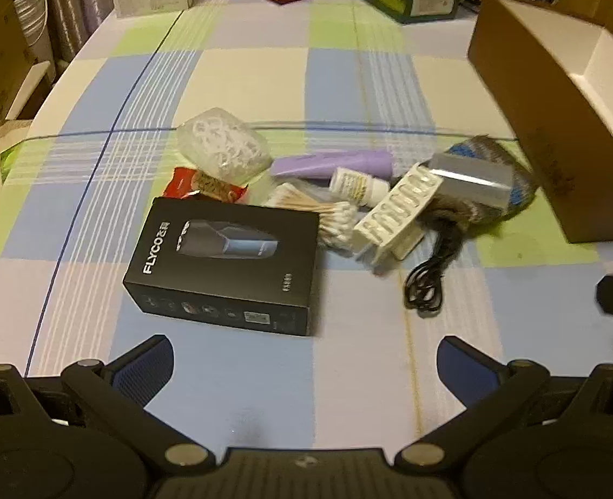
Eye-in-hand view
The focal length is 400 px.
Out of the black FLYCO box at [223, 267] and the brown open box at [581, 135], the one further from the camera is the brown open box.
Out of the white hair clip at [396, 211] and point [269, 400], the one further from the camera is the white hair clip at [396, 211].
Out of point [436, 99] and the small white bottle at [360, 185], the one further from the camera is point [436, 99].
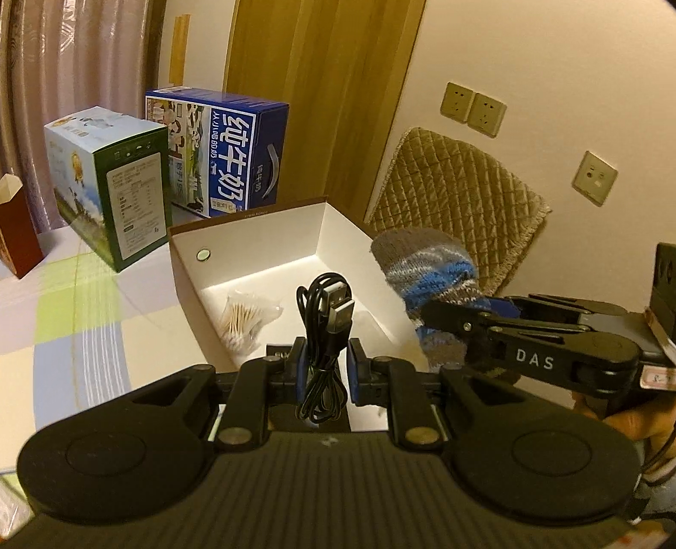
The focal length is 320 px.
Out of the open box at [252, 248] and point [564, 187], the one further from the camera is point [564, 187].
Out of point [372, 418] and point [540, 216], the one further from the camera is point [540, 216].
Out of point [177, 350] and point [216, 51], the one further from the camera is point [216, 51].
